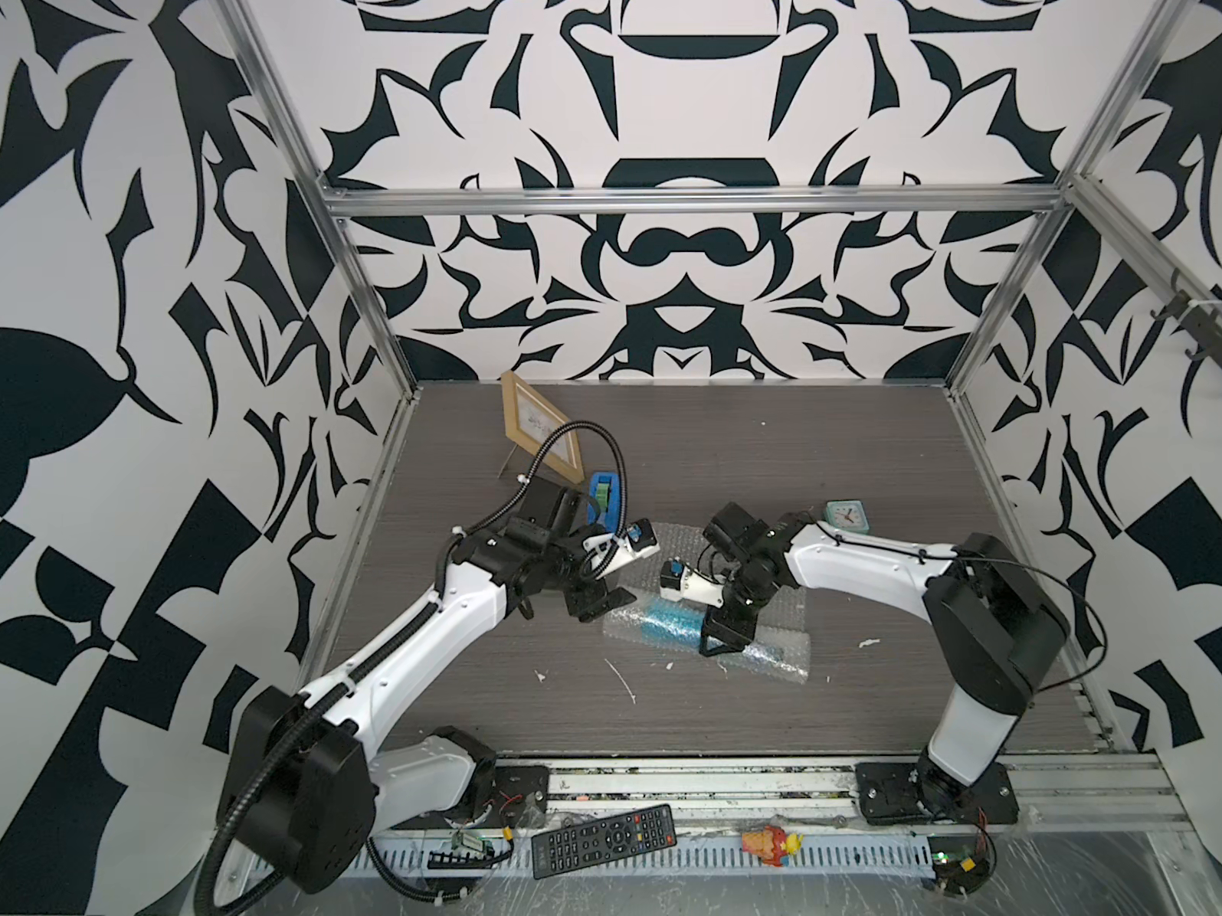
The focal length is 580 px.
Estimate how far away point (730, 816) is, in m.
0.751
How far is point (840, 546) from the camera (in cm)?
60.7
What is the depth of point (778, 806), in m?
0.752
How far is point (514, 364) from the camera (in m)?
1.232
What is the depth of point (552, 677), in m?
0.856
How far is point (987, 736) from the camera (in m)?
0.564
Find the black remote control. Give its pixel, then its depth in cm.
(624, 834), 71.7 cm
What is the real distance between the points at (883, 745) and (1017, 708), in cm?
38.4
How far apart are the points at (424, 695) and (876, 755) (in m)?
0.622
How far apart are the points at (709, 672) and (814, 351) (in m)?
0.692
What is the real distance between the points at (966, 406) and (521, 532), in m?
1.050
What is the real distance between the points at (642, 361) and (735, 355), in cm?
19.5
